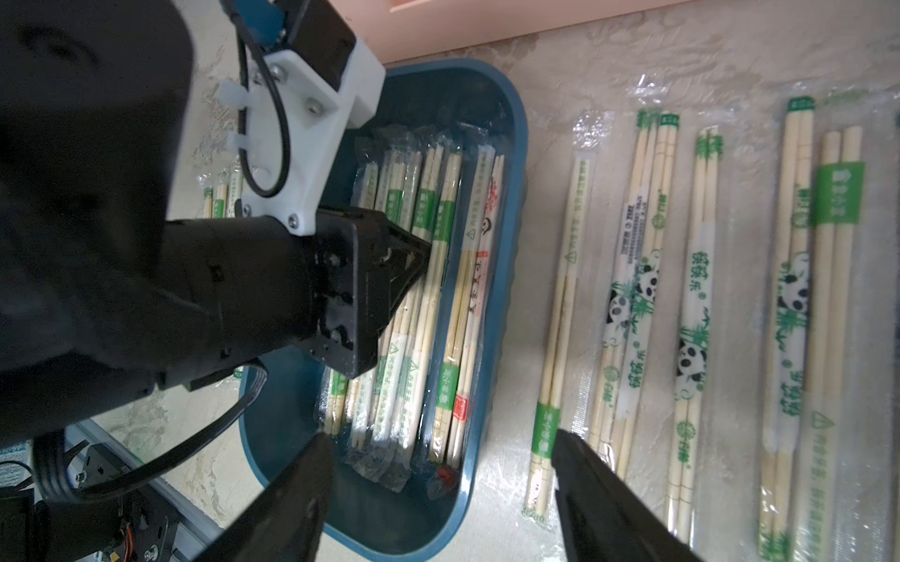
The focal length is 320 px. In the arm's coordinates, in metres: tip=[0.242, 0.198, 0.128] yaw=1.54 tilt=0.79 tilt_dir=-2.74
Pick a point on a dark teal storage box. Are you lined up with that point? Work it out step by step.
Dark teal storage box: pixel (392, 525)
Where the gripper would land if it went straight down: (516, 409)
Gap right in the image ~ -0.059 m
Gap up in the image ~ -0.053 m
Image right, in the arm's axes = (cos(yaw), sin(yaw)) = (cos(1.54), sin(1.54)) = (0.031, 1.000)
Image up, in the arm's axes = (-sin(yaw), cos(yaw)) = (-1.000, 0.031)
Move = gap right * image right + gap up * image up = -0.059 * (0.031, 1.000) + (-0.053) * (-1.000, 0.031) = (0.051, -0.061) m
Target = tip + move = (0.242, 0.198) + (0.051, -0.061) = (0.293, 0.137) m
Length of the move = sqrt(0.051**2 + (-0.061)**2) = 0.080 m
Lined up (within 0.02 m)? 0.080 >= 0.02, so no
